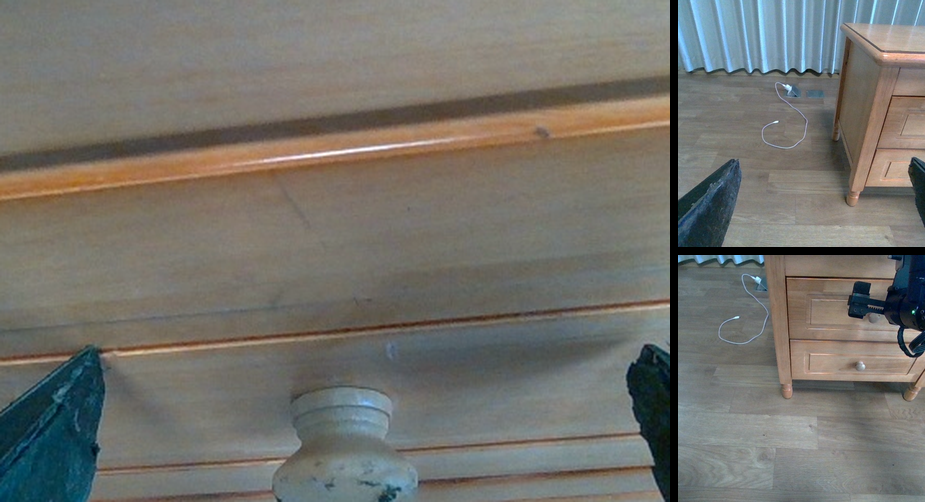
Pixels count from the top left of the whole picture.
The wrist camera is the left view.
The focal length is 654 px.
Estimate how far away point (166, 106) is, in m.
0.061
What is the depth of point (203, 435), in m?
0.128
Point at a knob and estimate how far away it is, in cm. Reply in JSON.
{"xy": [341, 455], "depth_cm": 10.4}
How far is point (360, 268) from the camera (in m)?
0.080
